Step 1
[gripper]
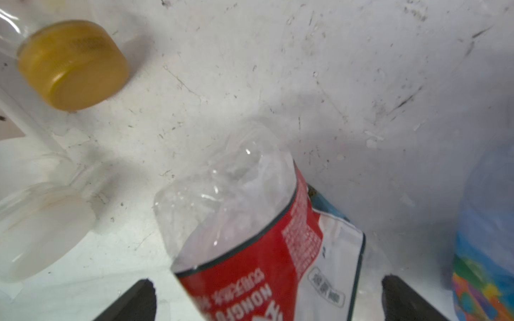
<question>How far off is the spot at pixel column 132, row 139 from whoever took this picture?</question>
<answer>Estimated at 14.0 centimetres.</answer>
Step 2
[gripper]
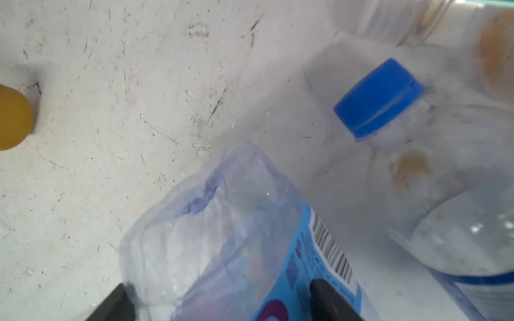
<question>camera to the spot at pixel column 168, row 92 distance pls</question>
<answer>Approximately 15.2 centimetres.</answer>
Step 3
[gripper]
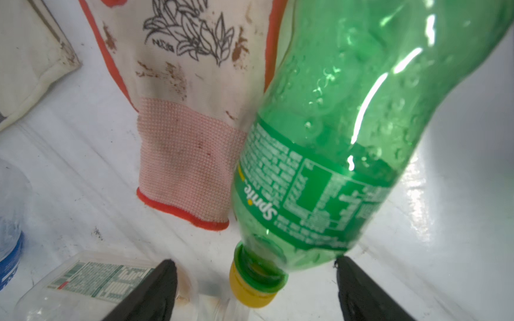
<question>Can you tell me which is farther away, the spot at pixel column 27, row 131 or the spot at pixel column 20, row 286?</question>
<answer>The spot at pixel column 20, row 286 is deeper.</answer>
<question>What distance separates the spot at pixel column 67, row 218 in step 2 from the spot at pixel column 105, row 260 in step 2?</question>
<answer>I get 4.0 centimetres.</answer>
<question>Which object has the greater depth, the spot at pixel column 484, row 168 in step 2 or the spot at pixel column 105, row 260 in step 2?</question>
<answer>The spot at pixel column 105, row 260 in step 2 is deeper.</answer>
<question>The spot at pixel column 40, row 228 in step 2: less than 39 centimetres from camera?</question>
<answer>Yes.</answer>
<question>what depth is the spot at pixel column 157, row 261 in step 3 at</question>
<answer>The depth is 18.5 centimetres.</answer>
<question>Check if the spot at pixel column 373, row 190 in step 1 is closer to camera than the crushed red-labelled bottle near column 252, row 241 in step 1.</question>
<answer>No.</answer>
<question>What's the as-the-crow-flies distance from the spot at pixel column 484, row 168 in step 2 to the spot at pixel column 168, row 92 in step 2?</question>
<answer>approx 15.0 centimetres</answer>
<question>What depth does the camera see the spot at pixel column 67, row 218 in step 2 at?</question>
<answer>Its depth is about 16.1 centimetres.</answer>
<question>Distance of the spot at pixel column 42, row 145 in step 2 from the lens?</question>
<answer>I'd estimate 16.0 centimetres.</answer>
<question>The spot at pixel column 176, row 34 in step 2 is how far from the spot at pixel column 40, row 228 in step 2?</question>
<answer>About 16.3 centimetres apart.</answer>
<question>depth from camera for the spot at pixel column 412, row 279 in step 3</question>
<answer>Maybe 13.8 centimetres.</answer>
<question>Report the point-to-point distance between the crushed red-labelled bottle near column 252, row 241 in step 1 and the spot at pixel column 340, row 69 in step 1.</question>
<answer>About 10.1 centimetres apart.</answer>
